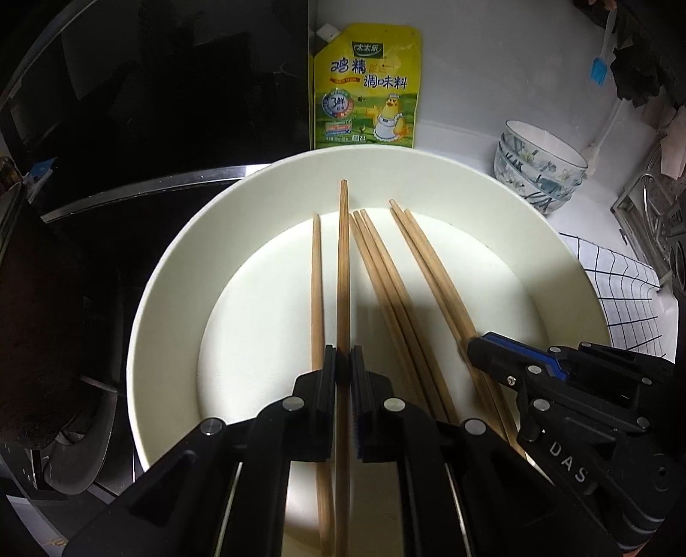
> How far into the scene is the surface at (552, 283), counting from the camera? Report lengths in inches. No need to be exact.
6 in
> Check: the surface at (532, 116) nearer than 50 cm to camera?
Yes
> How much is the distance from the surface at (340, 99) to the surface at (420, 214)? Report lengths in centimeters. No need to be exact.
17 cm
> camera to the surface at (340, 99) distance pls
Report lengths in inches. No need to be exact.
9 in
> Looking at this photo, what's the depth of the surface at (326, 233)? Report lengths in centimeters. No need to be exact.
20 cm
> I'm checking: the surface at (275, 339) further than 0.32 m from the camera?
No
